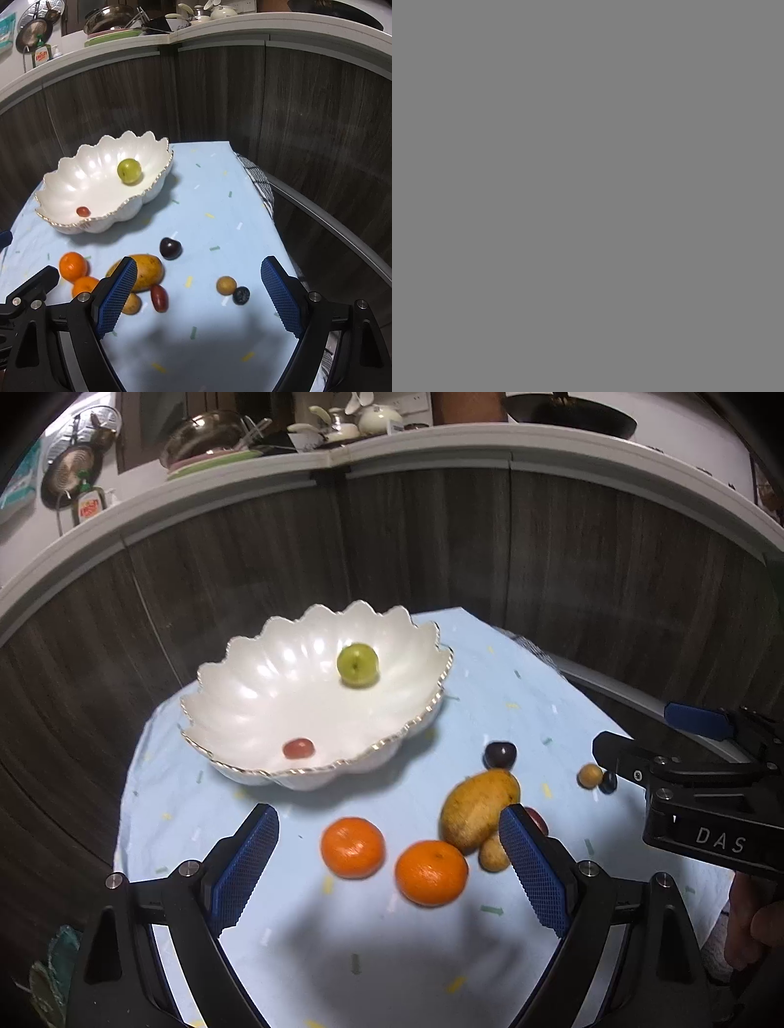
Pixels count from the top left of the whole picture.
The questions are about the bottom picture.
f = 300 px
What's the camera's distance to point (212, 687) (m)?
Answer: 0.311 meters or so.
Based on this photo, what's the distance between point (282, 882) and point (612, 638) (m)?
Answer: Around 0.529 meters, point to point.
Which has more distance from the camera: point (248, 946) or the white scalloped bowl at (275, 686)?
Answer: The white scalloped bowl at (275, 686) is deeper.
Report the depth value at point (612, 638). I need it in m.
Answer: Its depth is about 0.362 meters.
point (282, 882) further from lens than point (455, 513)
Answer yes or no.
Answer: No
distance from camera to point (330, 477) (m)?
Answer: I'd say 0.475 meters.
